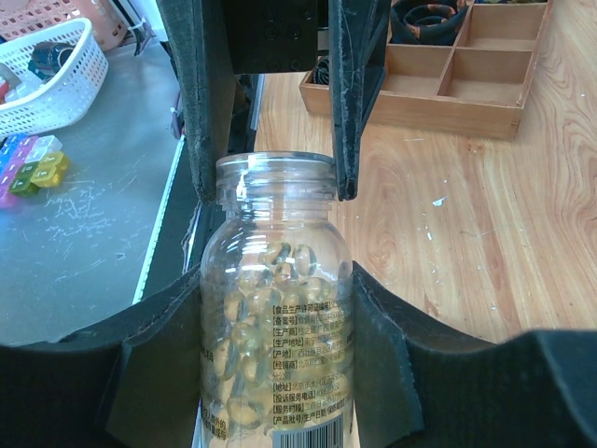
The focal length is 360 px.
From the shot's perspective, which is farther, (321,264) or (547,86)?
(547,86)

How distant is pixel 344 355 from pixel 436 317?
249mm

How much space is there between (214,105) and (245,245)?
46 millimetres

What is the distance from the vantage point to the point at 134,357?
0.229 feet

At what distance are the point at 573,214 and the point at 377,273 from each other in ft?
0.624

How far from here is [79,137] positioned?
0.637 m

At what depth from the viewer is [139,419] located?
0.073 m

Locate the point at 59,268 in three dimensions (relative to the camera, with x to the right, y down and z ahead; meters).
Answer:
(-0.321, 0.063, 0.488)

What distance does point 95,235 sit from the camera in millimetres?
502

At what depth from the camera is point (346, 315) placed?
110 mm

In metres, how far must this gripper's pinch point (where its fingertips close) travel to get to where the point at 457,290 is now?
0.244

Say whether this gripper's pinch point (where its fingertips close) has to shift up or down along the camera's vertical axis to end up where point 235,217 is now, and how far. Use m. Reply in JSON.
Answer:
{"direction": "up", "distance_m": 0.021}

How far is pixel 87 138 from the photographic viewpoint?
0.630 m

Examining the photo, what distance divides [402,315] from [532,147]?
0.387 m

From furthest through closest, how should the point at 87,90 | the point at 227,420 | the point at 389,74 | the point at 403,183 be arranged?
the point at 87,90 → the point at 389,74 → the point at 403,183 → the point at 227,420

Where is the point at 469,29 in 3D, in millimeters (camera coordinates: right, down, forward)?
(223, -247, 461)

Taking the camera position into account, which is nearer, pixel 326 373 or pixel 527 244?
pixel 326 373

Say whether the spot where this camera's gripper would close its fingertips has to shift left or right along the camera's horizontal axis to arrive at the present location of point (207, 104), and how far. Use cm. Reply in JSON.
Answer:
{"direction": "left", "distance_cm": 2.0}

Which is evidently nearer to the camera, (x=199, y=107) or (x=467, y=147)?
(x=199, y=107)

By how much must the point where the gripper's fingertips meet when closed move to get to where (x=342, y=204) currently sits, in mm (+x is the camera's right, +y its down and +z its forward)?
(60, -39, 267)

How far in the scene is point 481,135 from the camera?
407 millimetres

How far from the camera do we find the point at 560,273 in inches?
12.41

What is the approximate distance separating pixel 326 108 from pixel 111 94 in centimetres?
44.8

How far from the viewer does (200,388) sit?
0.116 meters

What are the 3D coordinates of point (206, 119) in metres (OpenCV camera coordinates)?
(-0.027, -0.031, 0.110)

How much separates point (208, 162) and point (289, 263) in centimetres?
4.0

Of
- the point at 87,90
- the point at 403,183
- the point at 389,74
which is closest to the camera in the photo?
the point at 403,183
